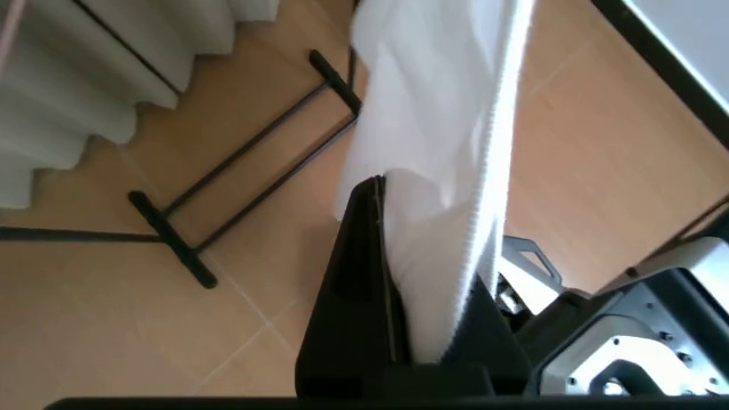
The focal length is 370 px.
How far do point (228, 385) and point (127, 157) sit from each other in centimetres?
82.0

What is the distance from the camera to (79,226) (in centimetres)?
121.2

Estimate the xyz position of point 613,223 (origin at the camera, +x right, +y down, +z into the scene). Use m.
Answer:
(0.890, 0.068, 1.311)

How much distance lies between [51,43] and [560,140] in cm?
151.8

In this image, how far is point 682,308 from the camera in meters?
0.362

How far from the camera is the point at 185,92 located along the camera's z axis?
4.168 feet

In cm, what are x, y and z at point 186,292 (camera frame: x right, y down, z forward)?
(-57.3, 28.6, 121.3)

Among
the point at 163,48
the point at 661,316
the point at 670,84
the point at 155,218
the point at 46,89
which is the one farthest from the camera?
the point at 670,84

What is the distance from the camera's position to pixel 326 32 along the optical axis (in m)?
1.328

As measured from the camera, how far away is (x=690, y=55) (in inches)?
50.58

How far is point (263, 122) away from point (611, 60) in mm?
1306

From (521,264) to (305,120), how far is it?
82.4cm

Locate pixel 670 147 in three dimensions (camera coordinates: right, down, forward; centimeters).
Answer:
(113.3, -21.0, 135.9)

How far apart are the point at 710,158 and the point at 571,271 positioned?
690mm

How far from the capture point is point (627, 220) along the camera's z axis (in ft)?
4.313

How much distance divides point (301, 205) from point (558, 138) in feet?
3.120

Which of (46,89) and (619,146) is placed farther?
(619,146)

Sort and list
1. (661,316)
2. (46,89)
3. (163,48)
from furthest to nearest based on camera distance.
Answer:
1. (163,48)
2. (46,89)
3. (661,316)

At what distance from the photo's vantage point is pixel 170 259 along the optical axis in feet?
4.006

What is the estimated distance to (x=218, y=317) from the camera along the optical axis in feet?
3.962

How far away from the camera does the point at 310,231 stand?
4.116ft

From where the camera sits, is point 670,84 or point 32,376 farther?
point 670,84

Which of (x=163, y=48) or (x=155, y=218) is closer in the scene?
(x=163, y=48)
